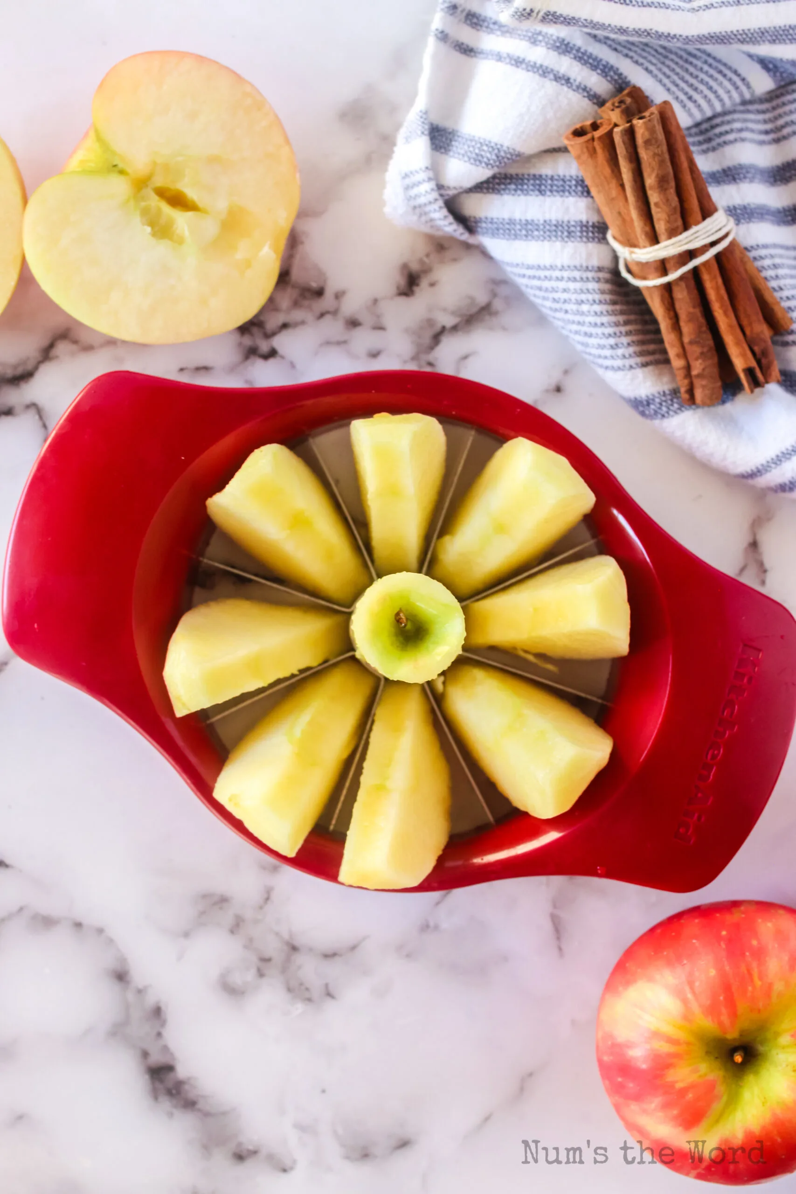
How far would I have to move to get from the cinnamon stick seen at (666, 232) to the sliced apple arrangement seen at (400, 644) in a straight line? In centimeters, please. about 12.3 cm
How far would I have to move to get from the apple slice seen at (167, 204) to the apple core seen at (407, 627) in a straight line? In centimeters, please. about 12.6 cm
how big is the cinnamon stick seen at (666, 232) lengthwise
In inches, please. about 2.9 in
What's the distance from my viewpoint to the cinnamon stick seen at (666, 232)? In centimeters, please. about 32.5 cm
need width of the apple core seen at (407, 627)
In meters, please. about 0.026 m
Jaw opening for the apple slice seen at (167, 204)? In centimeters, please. about 7.2 cm
